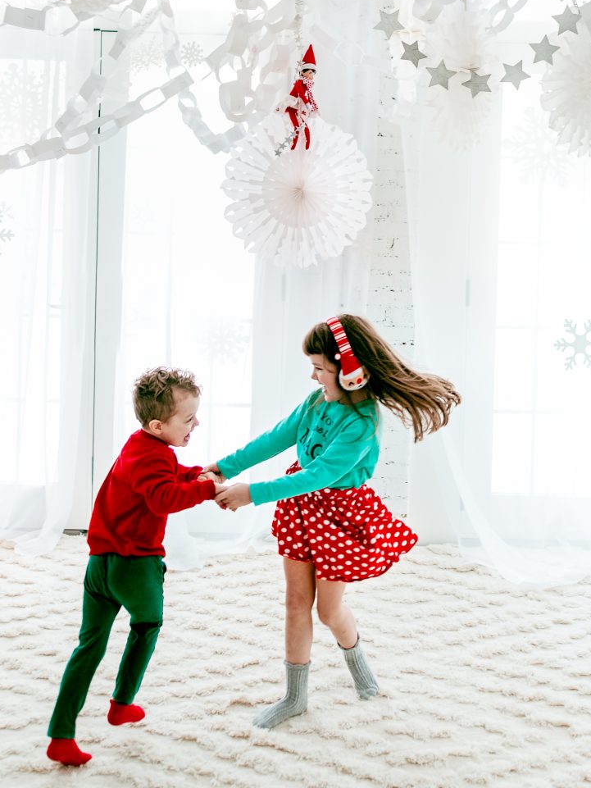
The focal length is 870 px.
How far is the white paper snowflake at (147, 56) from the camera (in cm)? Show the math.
Edges: (150, 35), (150, 70)
True span ≈ 11.7 cm
Span in pixels = 70 − 35 = 35 px
Distance = focal length × true span / span in pixels = 870 × 11.7 / 35 = 290.8 cm
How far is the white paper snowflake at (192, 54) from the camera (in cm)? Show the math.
Edges: (192, 41), (192, 67)
True span ≈ 8.9 cm
Span in pixels = 67 − 41 = 26 px
Distance = focal length × true span / span in pixels = 870 × 8.9 / 26 = 297.8 cm
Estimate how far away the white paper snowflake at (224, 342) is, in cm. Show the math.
Edges: (202, 342), (251, 342)
True span ≈ 18.2 cm
Span in pixels = 251 − 202 = 49 px
Distance = focal length × true span / span in pixels = 870 × 18.2 / 49 = 323.1 cm
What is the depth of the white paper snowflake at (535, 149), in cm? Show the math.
Edges: (515, 117), (561, 183)
True span ≈ 29.0 cm
Span in pixels = √((561 − 515)² + (183 − 117)²) = 80 px
Distance = focal length × true span / span in pixels = 870 × 29.0 / 80 = 315.4 cm
